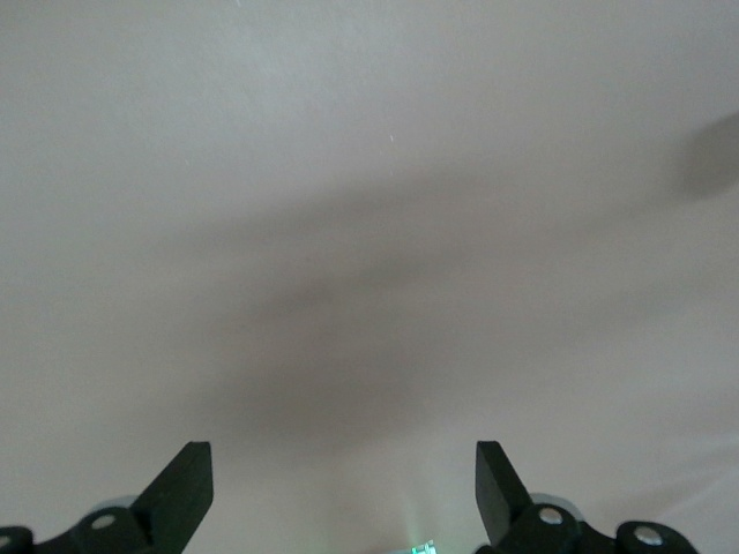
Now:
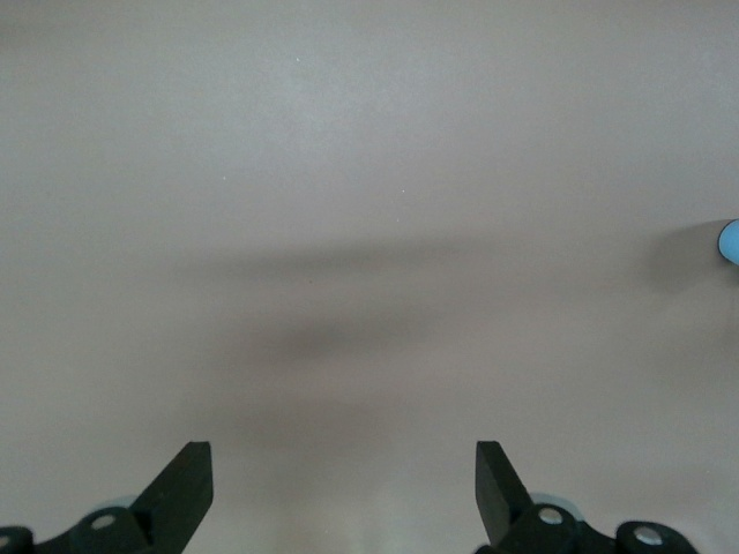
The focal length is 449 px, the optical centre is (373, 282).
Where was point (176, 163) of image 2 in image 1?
[127, 155]
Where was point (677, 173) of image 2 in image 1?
[707, 56]
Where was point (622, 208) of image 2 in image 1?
[646, 111]
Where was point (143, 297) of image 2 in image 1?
[130, 310]
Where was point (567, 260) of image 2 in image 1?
[589, 183]
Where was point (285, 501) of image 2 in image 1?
[327, 487]
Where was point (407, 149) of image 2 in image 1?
[387, 88]
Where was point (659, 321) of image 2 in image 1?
[700, 232]
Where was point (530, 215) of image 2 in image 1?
[540, 139]
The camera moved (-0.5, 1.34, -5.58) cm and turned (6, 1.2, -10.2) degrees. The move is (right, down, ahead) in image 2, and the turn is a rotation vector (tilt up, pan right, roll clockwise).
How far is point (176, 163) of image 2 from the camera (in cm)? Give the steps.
In image 1: (127, 155)
Lens distortion: small
Without the rotation = (127, 155) rotated by (-6, -1.2, 10.2) degrees = (144, 162)
Parallax in x = 144 - 176 = -32 px
Pixels from centre = 144 - 373 = -229 px
Depth = (focal length × move right - pixels from centre × move ahead) / parallax = (449 × (-0.5) - (-229) × (-5.58)) / (-32) = (-224.5 - 1277.82) / (-32) = -1502.32 / (-32) = 46.9 cm
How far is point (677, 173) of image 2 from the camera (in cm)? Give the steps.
In image 1: (707, 56)
Lens distortion: small
Without the rotation = (707, 56) rotated by (-6, -1.2, 10.2) degrees = (709, 172)
Parallax in x = 709 - 677 = 32 px
Pixels from centre = 709 - 373 = 336 px
Depth = (focal length × move right - pixels from centre × move ahead) / parallax = (449 × (-0.5) - 336 × (-5.58)) / 32 = (-224.5 - (-1874.88)) / 32 = 1650.38 / 32 = 51.6 cm
